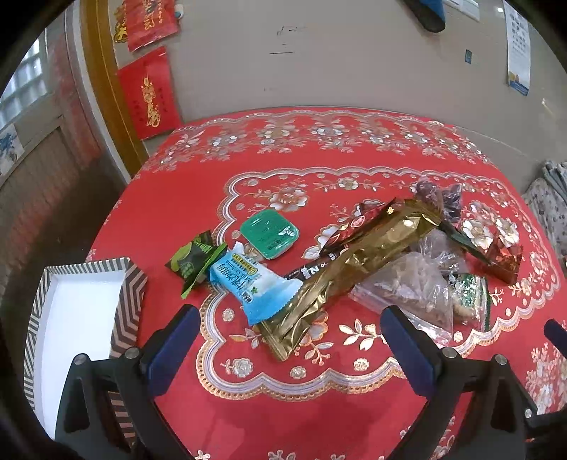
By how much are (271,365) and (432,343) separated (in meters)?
0.12

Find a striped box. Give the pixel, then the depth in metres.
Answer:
(124, 301), 0.149 metres

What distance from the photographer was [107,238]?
242 millimetres

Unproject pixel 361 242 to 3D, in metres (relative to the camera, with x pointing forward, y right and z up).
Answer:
(0.161, 0.056, 0.001)

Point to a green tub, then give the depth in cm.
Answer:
(269, 234), 20.5 cm

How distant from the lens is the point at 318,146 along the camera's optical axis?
1.116ft

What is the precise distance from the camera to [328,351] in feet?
0.51

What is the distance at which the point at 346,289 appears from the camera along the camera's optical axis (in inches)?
6.63

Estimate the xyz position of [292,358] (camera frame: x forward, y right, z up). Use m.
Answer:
(0.152, 0.003, -0.089)

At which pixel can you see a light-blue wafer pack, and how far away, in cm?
[248, 283], 16.2 cm

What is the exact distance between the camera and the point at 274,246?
19.6 centimetres

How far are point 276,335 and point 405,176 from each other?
0.29m

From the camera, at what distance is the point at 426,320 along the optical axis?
140mm

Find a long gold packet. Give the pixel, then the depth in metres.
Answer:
[354, 262], 0.156 metres

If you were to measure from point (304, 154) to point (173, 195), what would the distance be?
212mm

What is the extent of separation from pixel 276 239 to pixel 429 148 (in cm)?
38.6

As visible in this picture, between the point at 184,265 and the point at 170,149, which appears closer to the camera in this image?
the point at 184,265

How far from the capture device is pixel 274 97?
1.536 ft

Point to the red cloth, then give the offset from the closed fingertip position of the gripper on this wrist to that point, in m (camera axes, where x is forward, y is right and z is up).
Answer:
(269, 418), offset (-0.008, -0.014, -0.095)

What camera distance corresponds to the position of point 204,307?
0.594 ft

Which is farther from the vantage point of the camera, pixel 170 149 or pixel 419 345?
pixel 170 149

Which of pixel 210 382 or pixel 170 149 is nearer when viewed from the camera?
pixel 210 382

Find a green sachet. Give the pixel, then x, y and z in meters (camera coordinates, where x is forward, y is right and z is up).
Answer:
(193,260), at (0.179, -0.084, -0.015)
